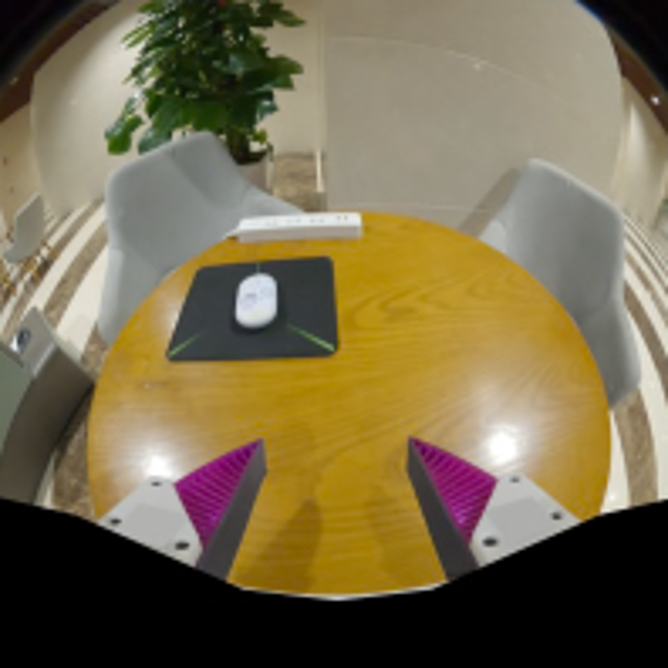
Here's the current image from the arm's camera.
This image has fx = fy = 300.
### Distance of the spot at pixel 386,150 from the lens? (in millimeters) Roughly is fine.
815

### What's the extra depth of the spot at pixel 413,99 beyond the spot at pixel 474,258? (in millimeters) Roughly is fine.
163

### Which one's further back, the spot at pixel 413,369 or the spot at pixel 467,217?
spot at pixel 467,217

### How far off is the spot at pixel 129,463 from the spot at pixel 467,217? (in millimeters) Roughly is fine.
1264

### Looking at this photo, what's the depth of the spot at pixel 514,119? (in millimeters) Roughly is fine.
672

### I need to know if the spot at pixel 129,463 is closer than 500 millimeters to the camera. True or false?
True.

